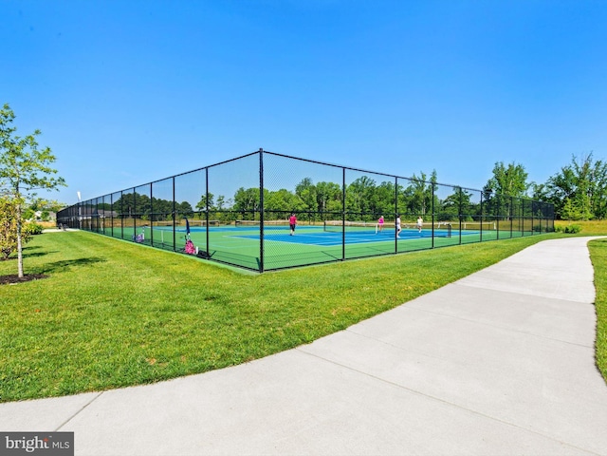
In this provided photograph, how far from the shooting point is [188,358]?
292 centimetres

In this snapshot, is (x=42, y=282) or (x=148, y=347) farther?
(x=42, y=282)

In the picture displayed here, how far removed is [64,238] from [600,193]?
5934 centimetres

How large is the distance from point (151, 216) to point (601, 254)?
18035 mm

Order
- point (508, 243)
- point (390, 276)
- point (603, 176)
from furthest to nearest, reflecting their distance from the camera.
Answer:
point (603, 176) → point (508, 243) → point (390, 276)

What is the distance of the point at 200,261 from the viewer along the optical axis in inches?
366

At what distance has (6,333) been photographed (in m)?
3.50

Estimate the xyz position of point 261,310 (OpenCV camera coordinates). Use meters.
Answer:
(-0.60, 1.17, 4.45)

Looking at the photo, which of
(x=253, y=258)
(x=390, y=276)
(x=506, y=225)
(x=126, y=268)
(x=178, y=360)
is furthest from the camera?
(x=506, y=225)

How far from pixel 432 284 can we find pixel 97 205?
2597 centimetres

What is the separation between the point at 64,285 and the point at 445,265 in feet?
28.4

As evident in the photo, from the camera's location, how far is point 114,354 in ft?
9.82

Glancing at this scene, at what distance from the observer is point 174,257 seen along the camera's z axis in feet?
33.1

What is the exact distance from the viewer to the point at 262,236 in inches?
290

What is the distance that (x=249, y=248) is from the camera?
1330 centimetres

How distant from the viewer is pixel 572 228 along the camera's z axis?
2666cm

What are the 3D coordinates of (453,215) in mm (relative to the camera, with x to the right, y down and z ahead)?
(7276, -620, 15078)

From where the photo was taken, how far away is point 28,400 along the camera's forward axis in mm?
2283

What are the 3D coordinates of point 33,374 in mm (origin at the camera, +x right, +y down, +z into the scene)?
(-2264, 1229, 2613)

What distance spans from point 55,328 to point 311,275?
14.7 ft

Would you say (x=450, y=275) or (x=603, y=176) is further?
(x=603, y=176)

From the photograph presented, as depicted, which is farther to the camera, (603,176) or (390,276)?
(603,176)

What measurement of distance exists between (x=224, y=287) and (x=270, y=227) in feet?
76.9
